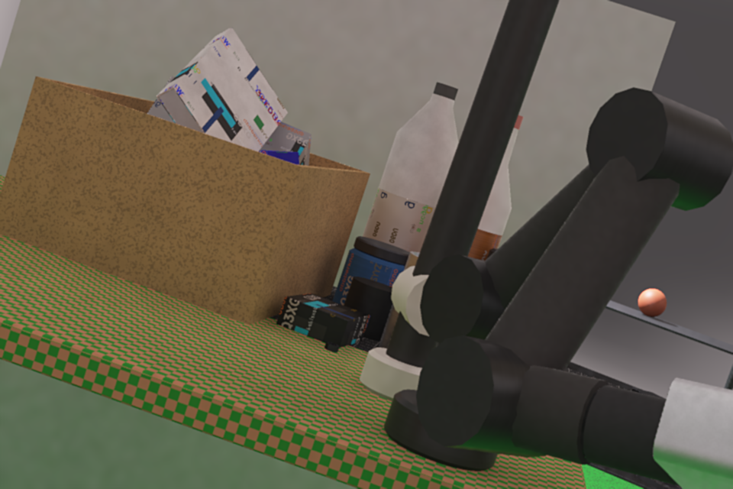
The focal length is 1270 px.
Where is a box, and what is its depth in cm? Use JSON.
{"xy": [322, 319], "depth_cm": 133.7}
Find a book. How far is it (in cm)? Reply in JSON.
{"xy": [224, 95], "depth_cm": 147.0}
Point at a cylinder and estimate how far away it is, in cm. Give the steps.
Position in the image: (370, 304)
Edge pixels: (345, 301), (388, 315)
Size in the image = sqrt((388 - 345)**2 + (315 - 301)**2) = 45 px
Physical size ~ 5.2 cm
Distance from the camera = focal length * physical size / size in the image = 1270 * 5.2 / 45 = 146.8 cm
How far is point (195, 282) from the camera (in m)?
1.31
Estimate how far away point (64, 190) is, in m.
1.33
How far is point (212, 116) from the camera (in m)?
1.43
